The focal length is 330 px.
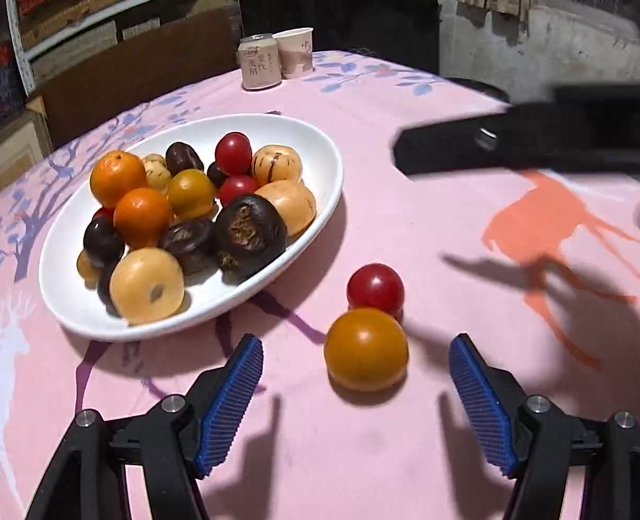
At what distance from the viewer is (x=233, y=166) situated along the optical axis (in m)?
0.220

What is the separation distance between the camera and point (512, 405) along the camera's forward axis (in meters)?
0.070

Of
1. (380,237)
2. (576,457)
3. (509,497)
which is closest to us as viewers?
(576,457)

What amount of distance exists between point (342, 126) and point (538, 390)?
12.38 inches

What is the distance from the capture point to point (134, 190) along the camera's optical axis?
19.3 centimetres

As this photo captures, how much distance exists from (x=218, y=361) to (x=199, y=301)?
3.8 centimetres

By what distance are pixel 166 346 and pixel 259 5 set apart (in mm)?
1273

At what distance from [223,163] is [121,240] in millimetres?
89

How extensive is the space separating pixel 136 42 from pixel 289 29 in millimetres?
613

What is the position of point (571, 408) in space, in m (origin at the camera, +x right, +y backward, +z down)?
(0.125, -0.114, 0.077)

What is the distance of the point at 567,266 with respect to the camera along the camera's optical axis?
175 millimetres

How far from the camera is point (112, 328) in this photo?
0.476 ft

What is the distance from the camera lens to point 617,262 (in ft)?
0.554

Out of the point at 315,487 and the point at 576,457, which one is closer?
the point at 576,457

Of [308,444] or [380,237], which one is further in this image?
[380,237]

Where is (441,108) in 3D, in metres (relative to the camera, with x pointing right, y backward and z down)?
(0.146, -0.349, -0.188)

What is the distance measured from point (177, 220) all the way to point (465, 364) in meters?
0.209

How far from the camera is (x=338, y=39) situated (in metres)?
1.153

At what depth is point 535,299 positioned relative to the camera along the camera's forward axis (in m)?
0.163

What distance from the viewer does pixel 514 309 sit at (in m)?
0.162

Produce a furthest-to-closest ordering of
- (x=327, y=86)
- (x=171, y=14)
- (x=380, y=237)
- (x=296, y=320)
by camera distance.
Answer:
(x=171, y=14), (x=327, y=86), (x=380, y=237), (x=296, y=320)

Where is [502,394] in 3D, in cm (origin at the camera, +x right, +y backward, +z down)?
(5.0, -7.4, 3.8)

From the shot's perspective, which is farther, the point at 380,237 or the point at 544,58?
the point at 544,58
